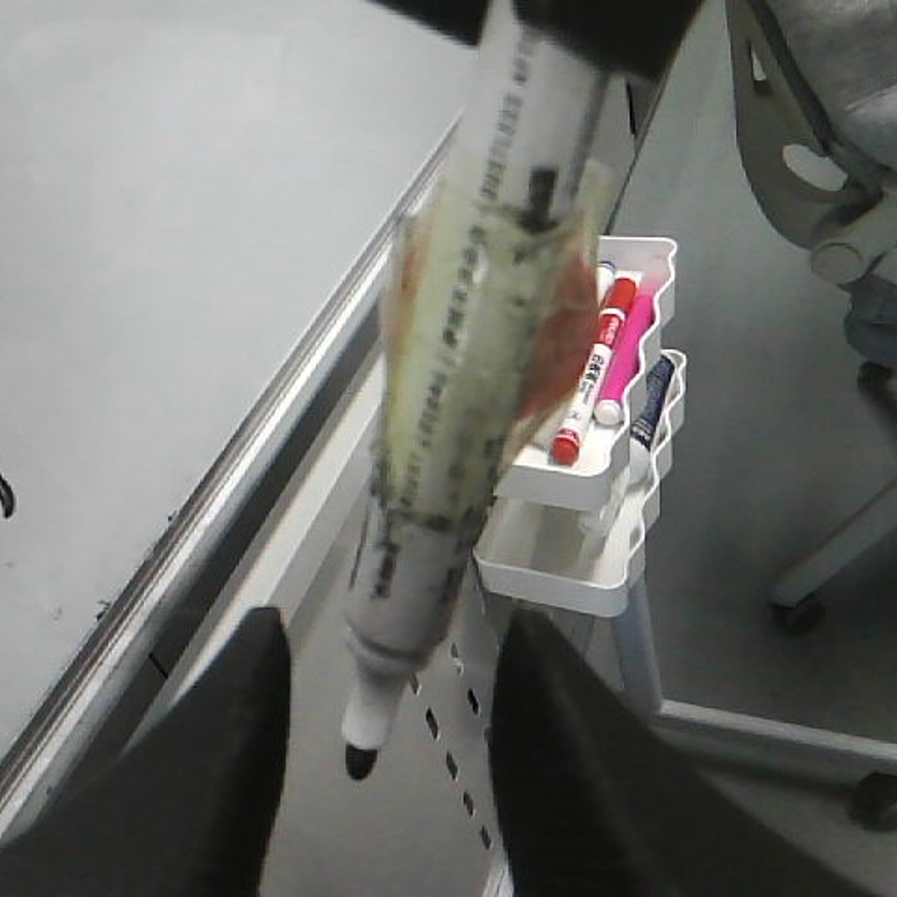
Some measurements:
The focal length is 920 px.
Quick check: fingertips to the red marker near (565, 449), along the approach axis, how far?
Roughly 0.315 metres.
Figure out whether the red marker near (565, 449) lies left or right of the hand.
Right.
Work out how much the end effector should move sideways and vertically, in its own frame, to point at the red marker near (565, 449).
0.088 metres right / 0.102 metres down.
